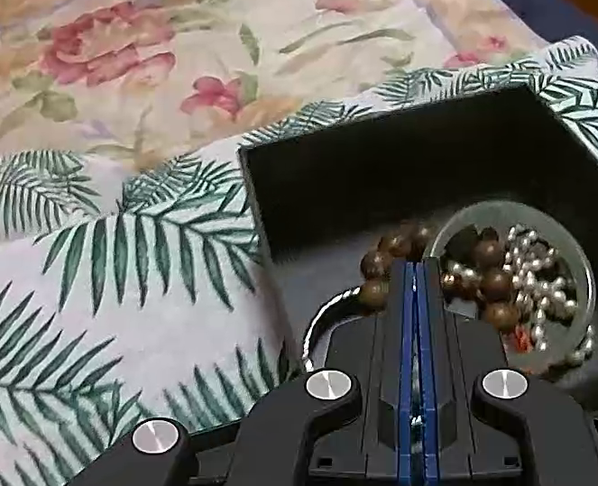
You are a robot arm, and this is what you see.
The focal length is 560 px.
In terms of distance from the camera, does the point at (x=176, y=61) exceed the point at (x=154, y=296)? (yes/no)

yes

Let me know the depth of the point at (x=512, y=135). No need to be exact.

The camera is 228 mm from the point at (x=512, y=135).

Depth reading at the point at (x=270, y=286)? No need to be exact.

Looks like 238 mm.

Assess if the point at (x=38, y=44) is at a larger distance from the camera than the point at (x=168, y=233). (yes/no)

yes

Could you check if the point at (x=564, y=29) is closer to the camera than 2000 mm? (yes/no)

yes

